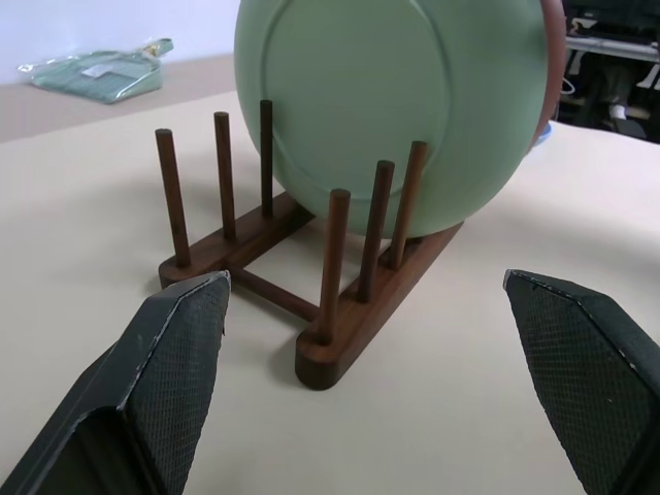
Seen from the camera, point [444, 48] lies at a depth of 17.8 centimetres.
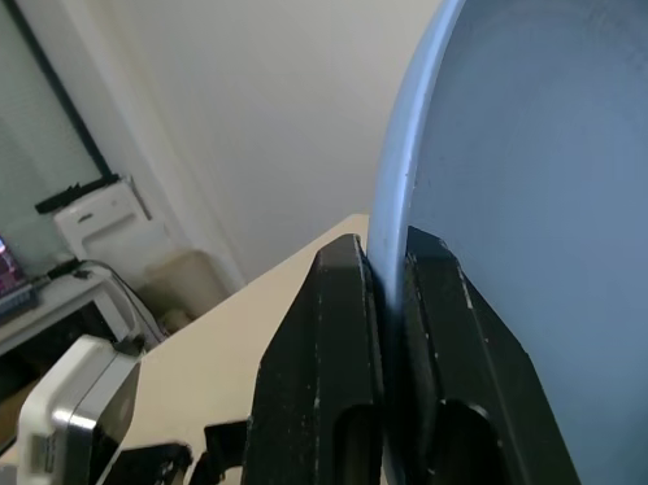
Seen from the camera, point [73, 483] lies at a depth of 20.3 centimetres.
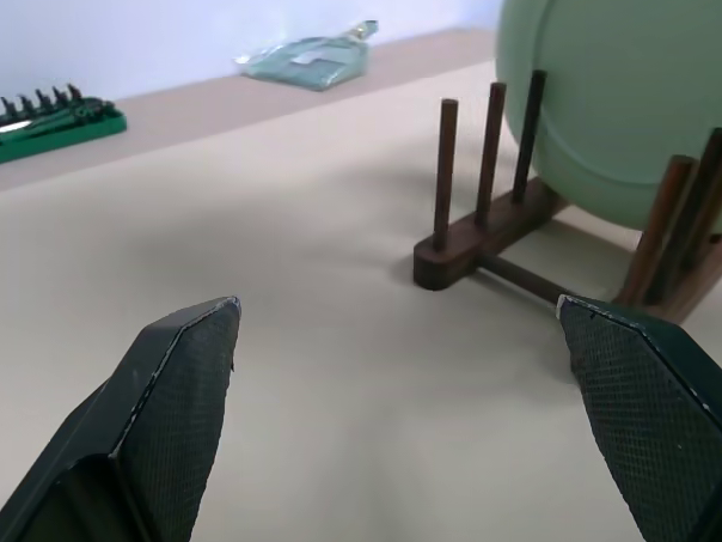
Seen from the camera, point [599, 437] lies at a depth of 8.9 centimetres.
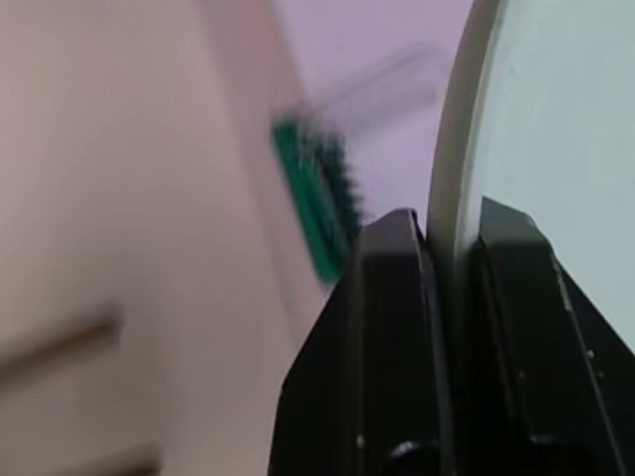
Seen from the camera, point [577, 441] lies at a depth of 6.1 centimetres.
